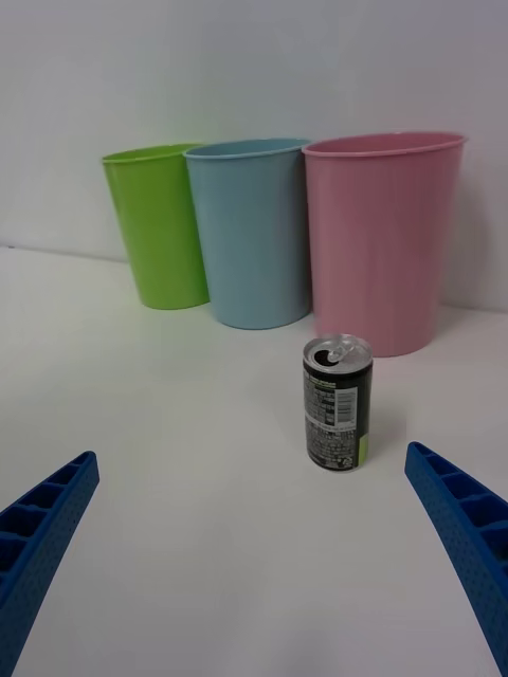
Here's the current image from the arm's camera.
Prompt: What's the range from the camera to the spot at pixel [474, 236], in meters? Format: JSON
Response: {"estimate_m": 0.502}

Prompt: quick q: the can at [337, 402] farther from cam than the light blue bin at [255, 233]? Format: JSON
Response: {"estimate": false}

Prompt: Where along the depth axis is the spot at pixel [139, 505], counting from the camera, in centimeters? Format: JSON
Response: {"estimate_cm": 33.7}

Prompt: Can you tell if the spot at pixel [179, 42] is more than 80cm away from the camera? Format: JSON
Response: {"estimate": false}

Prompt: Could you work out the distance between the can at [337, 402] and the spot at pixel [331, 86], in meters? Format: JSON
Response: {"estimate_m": 0.417}

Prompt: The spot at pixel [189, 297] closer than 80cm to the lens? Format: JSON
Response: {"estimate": true}

